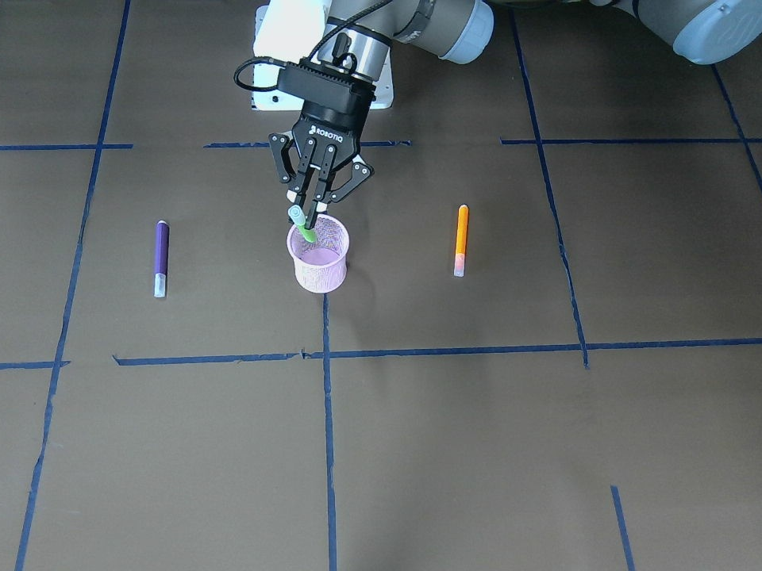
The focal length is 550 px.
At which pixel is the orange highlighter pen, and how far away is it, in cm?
(460, 247), 91.6 cm
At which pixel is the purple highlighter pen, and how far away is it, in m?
(162, 228), 0.902 m
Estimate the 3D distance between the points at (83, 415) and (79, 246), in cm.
27.9
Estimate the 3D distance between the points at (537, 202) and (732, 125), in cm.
45.1
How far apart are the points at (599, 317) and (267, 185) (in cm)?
59.6
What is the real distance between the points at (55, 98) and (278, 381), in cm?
68.6
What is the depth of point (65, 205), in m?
0.920
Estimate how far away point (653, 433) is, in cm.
80.7
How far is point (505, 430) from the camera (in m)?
0.800
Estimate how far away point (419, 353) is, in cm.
84.1
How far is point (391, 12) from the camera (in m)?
0.585
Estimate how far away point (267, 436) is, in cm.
78.1
